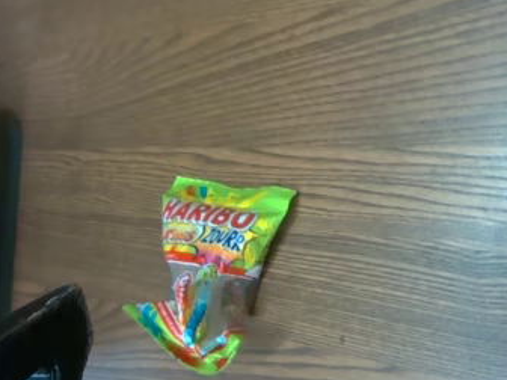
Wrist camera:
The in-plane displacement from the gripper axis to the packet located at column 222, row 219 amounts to 85 millimeters to the left and 163 millimeters down.
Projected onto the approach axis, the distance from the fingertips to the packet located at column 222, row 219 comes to 269 millimeters.
